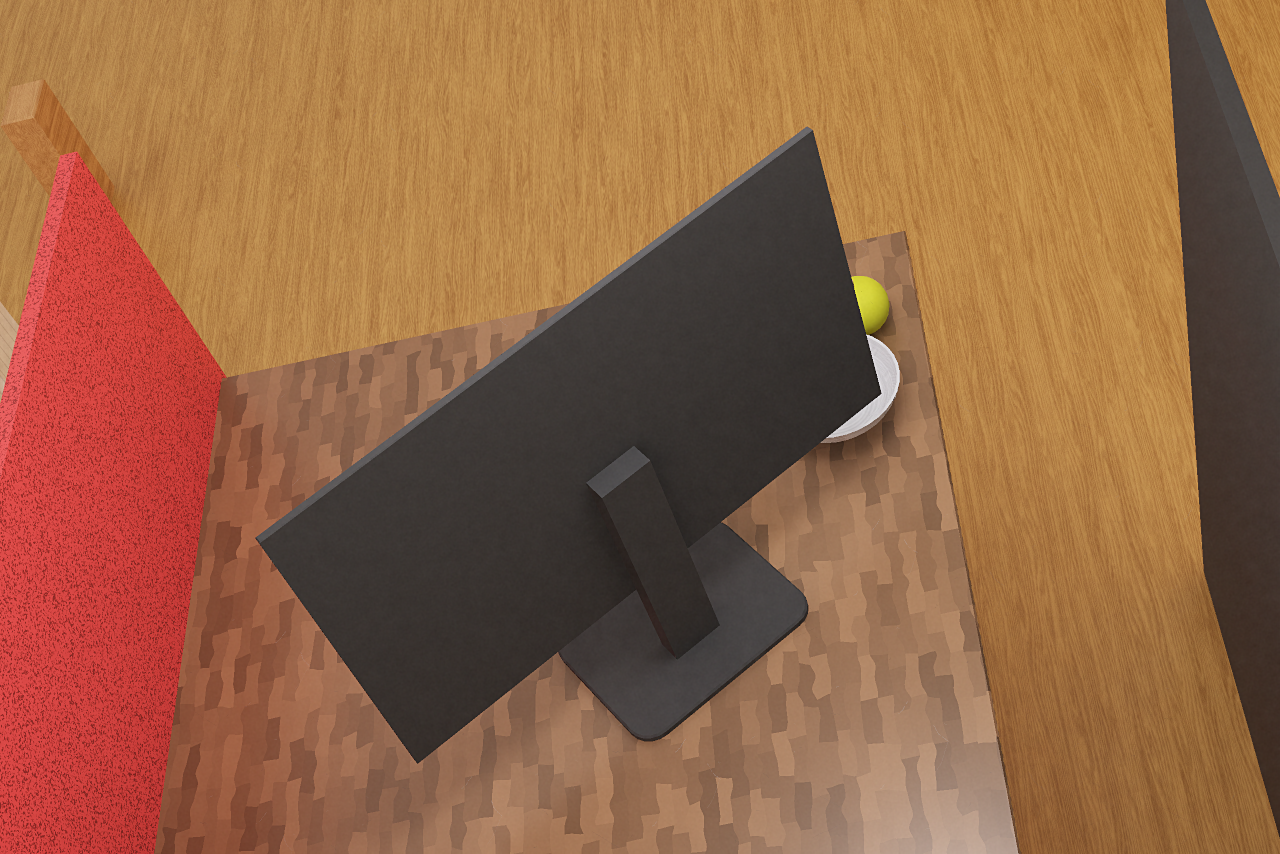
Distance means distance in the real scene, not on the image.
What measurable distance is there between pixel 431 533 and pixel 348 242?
2159 mm

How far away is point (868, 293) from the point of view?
2027 mm

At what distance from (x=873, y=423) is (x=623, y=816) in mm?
481

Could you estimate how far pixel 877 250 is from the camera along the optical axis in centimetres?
214.4

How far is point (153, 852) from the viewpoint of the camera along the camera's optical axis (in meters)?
1.885

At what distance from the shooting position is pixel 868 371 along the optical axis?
1.837 metres

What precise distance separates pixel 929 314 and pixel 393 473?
5.847 feet

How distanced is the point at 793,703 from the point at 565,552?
278 millimetres

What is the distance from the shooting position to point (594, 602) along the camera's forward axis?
5.809 ft

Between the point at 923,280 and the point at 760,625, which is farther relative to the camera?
the point at 923,280

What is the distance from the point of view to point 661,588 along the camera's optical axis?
1.776 metres

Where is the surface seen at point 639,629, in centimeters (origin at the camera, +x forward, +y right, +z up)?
(188.9, -0.1, -20.3)

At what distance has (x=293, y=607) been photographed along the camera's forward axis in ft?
6.693

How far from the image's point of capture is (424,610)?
1.633m

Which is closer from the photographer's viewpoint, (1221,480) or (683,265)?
(683,265)

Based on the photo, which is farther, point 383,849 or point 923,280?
point 923,280

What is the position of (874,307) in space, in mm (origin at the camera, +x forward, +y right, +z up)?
(2026, 252, 128)

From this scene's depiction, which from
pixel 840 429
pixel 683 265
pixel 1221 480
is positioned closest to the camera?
pixel 683 265

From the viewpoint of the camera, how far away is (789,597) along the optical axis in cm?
186.5

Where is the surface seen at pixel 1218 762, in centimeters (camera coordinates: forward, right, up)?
(252.2, 77.4, -44.9)

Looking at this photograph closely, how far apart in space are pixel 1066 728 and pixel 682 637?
971mm

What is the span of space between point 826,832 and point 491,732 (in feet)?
1.188

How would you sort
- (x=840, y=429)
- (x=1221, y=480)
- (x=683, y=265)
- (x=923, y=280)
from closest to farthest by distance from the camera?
(x=683, y=265)
(x=840, y=429)
(x=1221, y=480)
(x=923, y=280)
